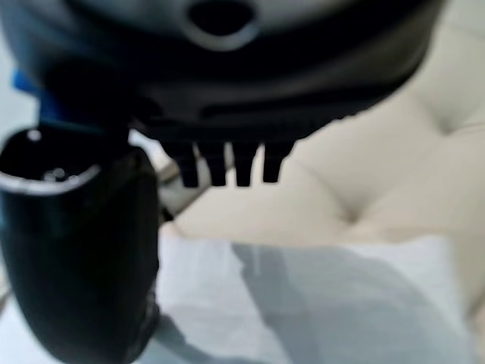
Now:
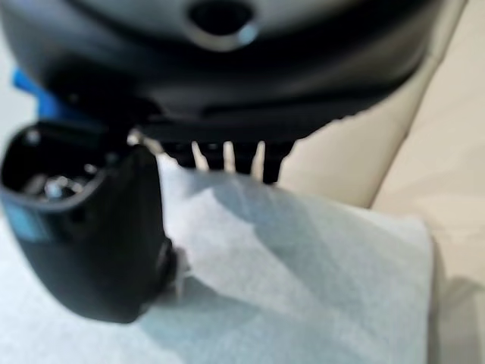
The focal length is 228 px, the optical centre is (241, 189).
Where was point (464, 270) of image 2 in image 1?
out of view
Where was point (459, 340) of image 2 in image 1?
out of view
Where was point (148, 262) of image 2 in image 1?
on the gripper
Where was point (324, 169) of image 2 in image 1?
[435, 229]
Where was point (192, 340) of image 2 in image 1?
out of view
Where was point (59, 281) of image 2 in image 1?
on the gripper
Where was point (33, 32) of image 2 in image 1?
on the gripper
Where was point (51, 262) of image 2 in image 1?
on the gripper
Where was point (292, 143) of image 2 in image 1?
on the gripper
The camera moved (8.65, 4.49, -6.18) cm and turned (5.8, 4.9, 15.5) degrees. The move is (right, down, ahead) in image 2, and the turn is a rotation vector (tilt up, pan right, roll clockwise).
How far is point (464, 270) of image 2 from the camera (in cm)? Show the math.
Match in image 1: out of view, so can't triangulate
Depth ≈ 18.5 cm
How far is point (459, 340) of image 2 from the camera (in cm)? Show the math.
Match in image 1: out of view, so can't triangulate
Depth ≈ 16.0 cm
